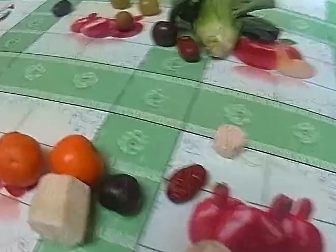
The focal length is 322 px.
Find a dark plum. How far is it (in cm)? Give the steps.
Pixel: (121, 194)
Edge pixels: (113, 212), (129, 175)
Span in pixels = sqrt((129 - 113)**2 + (212 - 175)**2) = 40 px
True span ~ 2.4 cm
Distance from the camera = focal length * true span / span in pixels = 322 * 2.4 / 40 = 19.3 cm
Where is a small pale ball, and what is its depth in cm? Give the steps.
Pixel: (229, 140)
Edge pixels: (217, 129), (241, 153)
Span in pixels = sqrt((241 - 217)**2 + (153 - 129)**2) = 34 px
True span ~ 2.4 cm
Distance from the camera = focal length * true span / span in pixels = 322 * 2.4 / 34 = 22.7 cm
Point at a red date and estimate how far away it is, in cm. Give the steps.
Pixel: (186, 182)
Edge pixels: (168, 199), (202, 166)
Span in pixels = sqrt((202 - 168)**2 + (199 - 166)**2) = 47 px
True span ~ 2.9 cm
Distance from the camera = focal length * true span / span in pixels = 322 * 2.9 / 47 = 19.9 cm
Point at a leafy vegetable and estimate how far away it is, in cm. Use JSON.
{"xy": [222, 16], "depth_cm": 27.7}
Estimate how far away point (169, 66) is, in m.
0.285
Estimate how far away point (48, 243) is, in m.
0.183
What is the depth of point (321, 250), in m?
0.178
